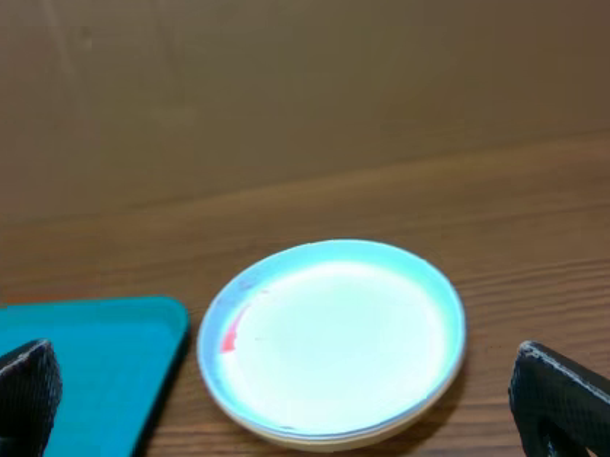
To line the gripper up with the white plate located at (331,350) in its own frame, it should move 0.033 m to the right and 0.168 m down.
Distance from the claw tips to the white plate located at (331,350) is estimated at 0.253 m.
